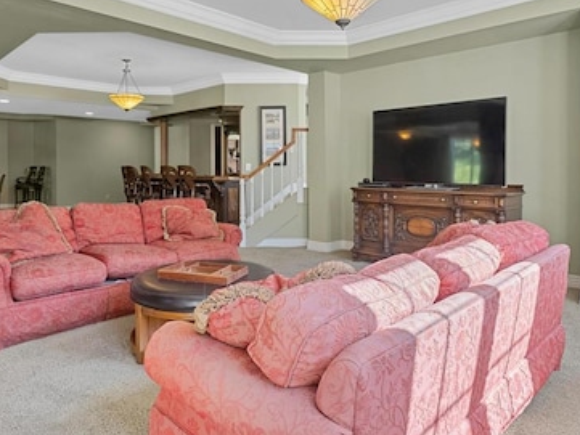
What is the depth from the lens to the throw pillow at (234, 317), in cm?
148.4
